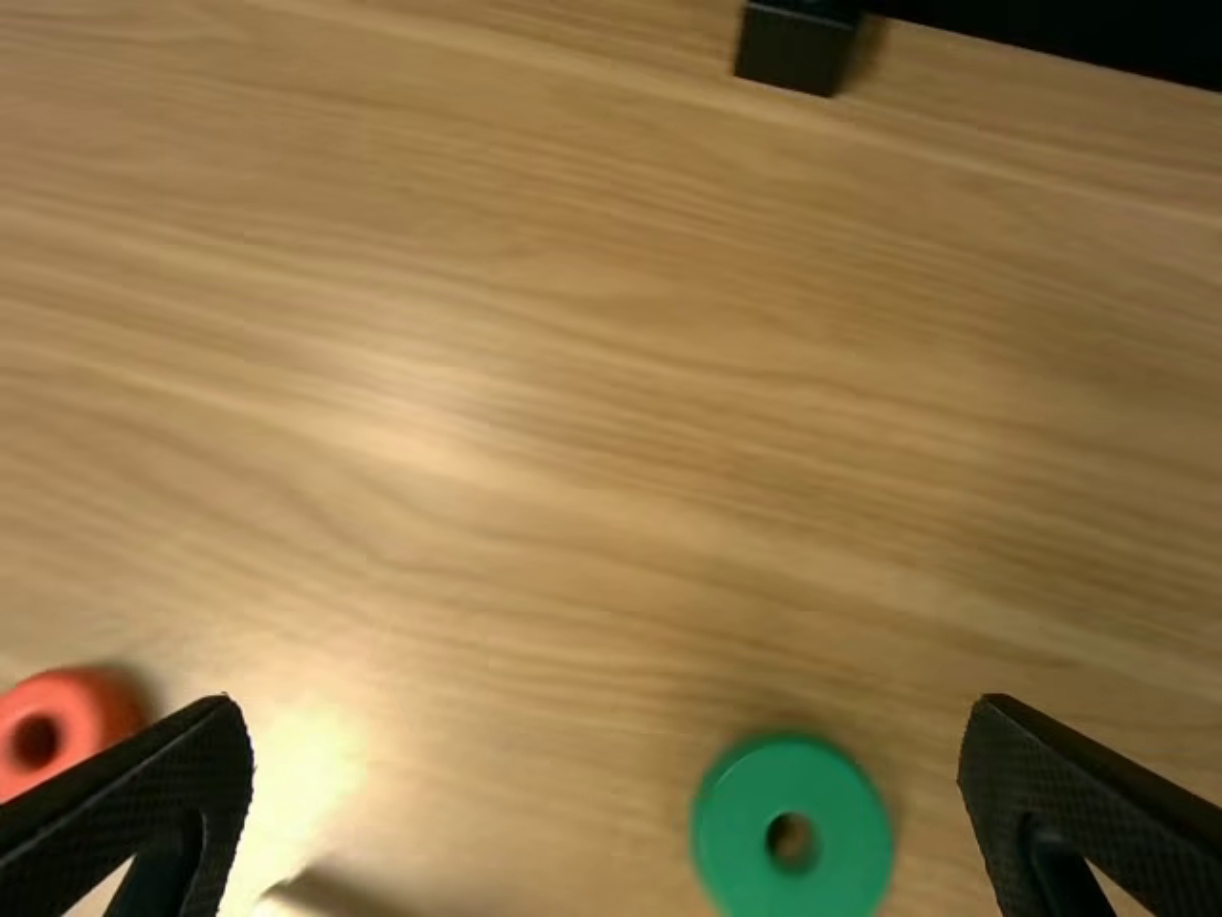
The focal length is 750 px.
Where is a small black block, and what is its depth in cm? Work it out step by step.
Position in the image: (795, 42)
Edges: (742, 29), (851, 51)
Apparent size = √((851 − 742)² + (51 − 29)²) = 111 px
Actual size ≈ 4.1 cm
Depth = focal length × actual size ÷ apparent size = 750 × 4.1 ÷ 111 = 27.7 cm
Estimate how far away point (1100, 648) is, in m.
0.237
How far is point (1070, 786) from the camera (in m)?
0.071
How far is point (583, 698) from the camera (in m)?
0.237
